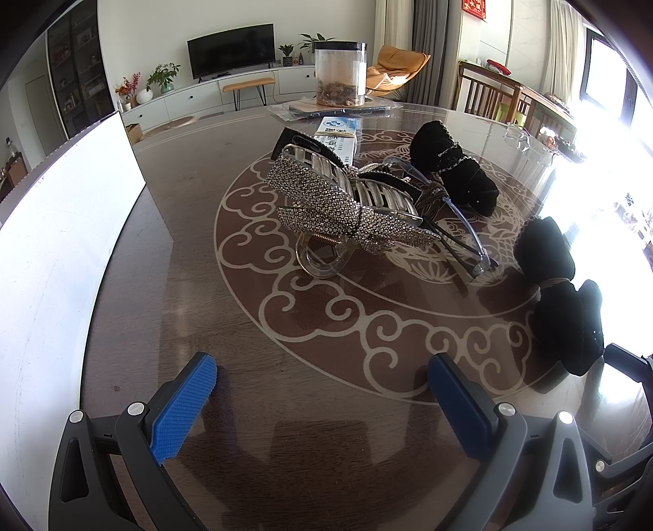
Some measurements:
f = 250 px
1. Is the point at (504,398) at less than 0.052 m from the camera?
No
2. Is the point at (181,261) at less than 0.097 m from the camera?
No
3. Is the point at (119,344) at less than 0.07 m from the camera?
No
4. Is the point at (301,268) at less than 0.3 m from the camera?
Yes
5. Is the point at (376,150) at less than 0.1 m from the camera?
No
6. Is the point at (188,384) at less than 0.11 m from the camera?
Yes
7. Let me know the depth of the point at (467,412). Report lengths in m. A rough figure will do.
0.07 m
